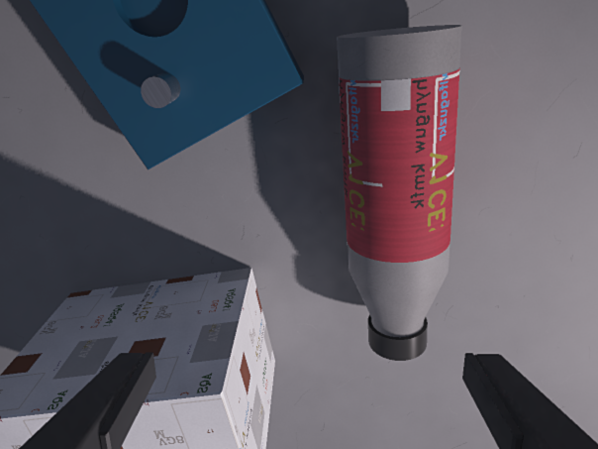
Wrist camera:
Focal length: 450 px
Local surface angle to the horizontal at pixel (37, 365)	90°
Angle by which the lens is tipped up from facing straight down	25°
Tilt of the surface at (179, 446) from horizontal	0°
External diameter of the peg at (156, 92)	1.2cm
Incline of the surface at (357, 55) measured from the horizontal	47°
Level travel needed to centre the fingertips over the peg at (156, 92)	7.9cm
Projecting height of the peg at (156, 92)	1.4cm
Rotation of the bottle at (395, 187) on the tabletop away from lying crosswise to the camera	85°
